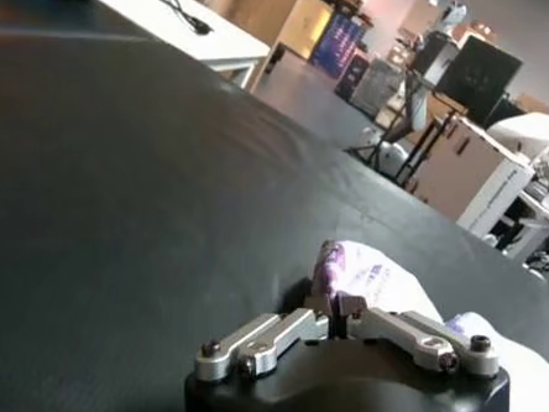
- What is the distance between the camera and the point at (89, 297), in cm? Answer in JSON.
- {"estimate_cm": 19.0}
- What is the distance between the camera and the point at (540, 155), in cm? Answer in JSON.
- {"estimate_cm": 212.5}
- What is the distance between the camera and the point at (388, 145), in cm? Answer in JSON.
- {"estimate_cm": 379.7}
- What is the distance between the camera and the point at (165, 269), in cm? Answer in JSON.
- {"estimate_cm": 22.7}
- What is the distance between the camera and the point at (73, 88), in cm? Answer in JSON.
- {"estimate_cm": 35.4}
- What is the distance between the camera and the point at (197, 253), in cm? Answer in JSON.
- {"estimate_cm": 25.2}
